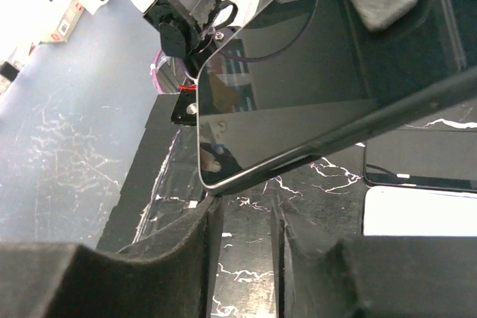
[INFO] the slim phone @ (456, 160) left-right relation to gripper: Right.
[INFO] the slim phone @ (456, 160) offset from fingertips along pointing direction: 10.9cm.
